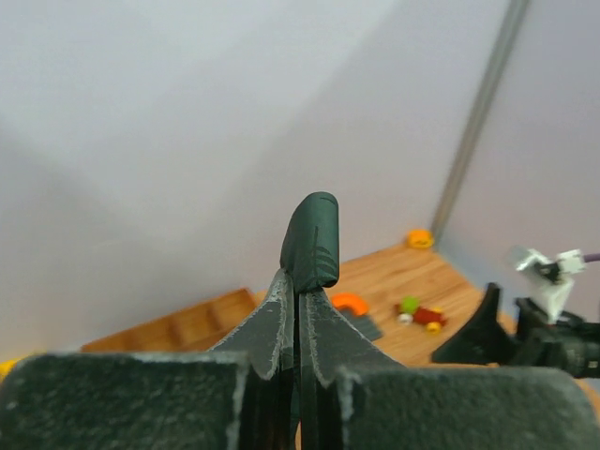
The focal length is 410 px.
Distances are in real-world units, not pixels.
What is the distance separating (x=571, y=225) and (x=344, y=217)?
48.1 cm

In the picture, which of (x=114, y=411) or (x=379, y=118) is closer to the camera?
(x=114, y=411)

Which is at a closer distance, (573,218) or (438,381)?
(438,381)

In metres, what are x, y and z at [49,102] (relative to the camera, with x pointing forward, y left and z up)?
(0.554, 0.344, 0.168)

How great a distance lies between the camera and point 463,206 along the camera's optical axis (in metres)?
1.078

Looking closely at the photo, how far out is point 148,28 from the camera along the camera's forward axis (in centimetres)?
56.3

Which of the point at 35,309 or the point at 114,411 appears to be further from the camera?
the point at 35,309

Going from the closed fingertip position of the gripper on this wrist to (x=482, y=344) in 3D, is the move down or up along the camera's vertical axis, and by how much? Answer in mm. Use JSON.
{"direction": "down", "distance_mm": 125}

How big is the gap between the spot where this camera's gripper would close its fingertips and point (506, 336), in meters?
0.414

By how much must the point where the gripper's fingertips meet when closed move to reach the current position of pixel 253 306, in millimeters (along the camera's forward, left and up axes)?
(751, 102, -161)

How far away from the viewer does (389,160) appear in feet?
3.086

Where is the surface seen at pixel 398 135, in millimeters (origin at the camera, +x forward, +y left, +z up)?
(908, -222, 200)

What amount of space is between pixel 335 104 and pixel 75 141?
45.2cm

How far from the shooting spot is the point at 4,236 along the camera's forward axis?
623 mm

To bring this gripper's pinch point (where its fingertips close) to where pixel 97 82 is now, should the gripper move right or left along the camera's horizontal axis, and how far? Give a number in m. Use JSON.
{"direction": "left", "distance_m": 0.284}

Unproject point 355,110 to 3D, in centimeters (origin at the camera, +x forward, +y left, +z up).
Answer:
(81.2, -11.2, 23.0)

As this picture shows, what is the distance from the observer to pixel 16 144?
1.842ft

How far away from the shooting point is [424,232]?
3.763ft

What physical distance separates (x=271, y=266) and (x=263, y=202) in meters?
0.189

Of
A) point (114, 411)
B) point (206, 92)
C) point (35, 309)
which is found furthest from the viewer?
point (35, 309)

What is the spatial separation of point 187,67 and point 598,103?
73.6 centimetres

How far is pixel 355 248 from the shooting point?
1069 mm

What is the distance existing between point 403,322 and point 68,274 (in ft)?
2.279

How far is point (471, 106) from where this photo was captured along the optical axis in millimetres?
959

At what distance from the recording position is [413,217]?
1116mm

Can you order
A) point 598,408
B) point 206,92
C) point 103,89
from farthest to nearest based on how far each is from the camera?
point 598,408 → point 206,92 → point 103,89

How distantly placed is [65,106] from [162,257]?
0.326 meters
